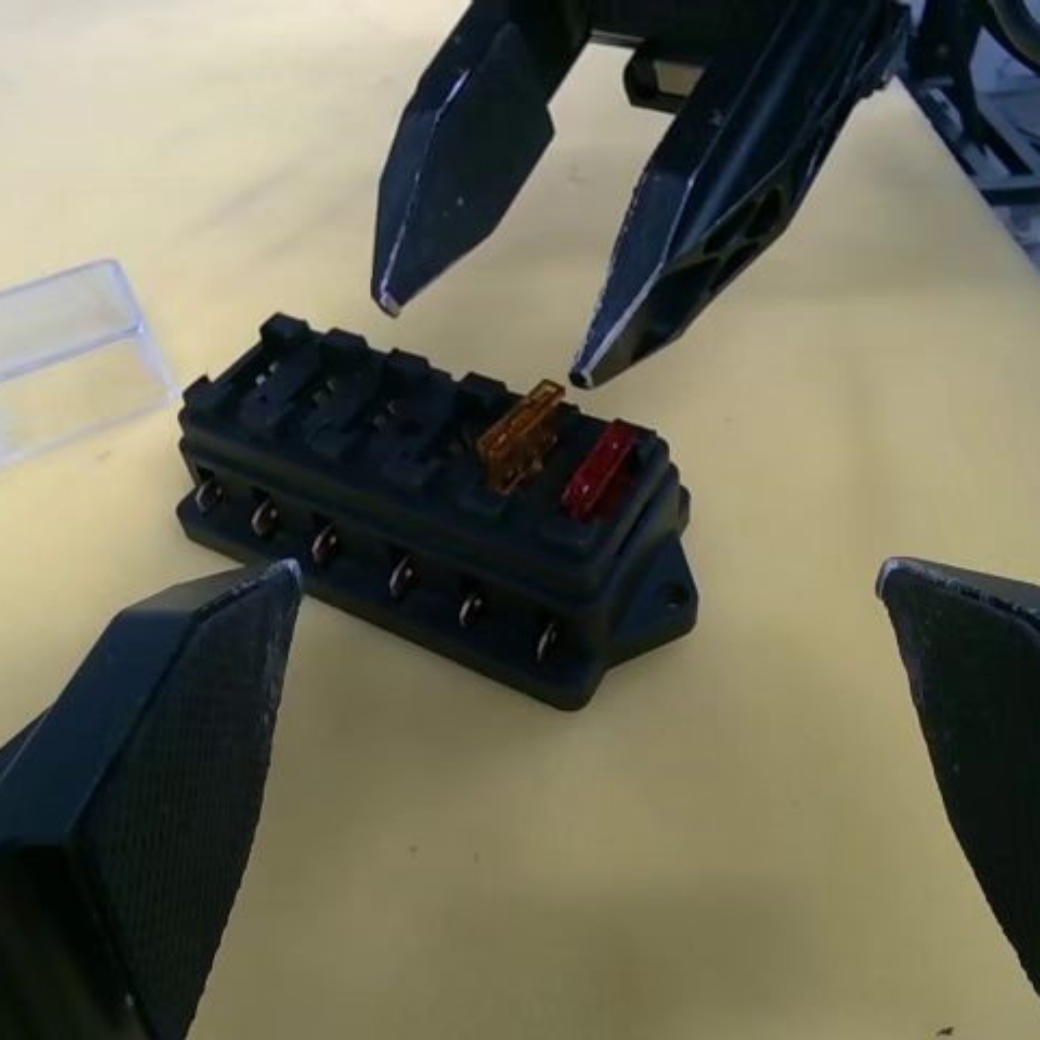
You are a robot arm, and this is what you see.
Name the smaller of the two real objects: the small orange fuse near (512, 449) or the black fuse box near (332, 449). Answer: the small orange fuse
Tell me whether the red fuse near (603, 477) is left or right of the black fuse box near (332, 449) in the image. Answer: right
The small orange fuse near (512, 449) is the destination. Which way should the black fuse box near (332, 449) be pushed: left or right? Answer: right
